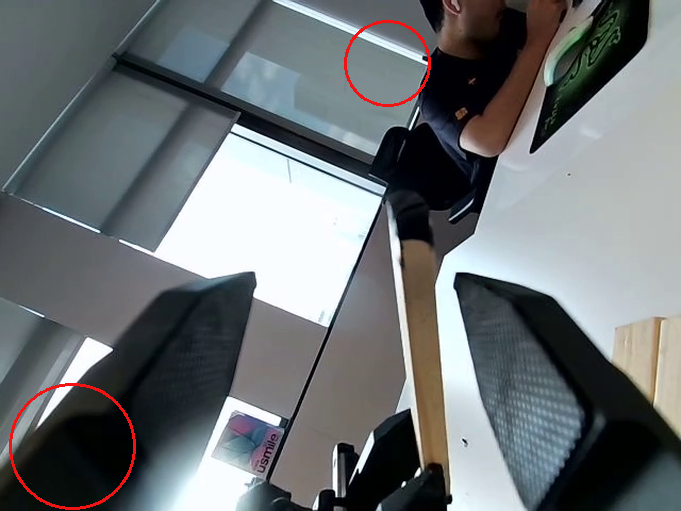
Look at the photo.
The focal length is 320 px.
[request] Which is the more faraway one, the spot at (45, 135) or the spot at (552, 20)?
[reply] the spot at (45, 135)
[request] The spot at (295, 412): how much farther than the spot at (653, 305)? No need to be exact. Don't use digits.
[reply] one hundred thirty-five centimetres
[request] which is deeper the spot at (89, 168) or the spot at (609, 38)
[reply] the spot at (89, 168)
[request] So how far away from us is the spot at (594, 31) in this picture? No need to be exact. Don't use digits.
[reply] fifty-six centimetres
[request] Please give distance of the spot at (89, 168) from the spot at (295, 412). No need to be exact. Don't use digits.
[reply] one hundred seventy-seven centimetres
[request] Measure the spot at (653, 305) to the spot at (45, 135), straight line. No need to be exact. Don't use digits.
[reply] two hundred thirty-seven centimetres
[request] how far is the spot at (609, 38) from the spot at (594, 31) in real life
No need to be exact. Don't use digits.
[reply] nine centimetres
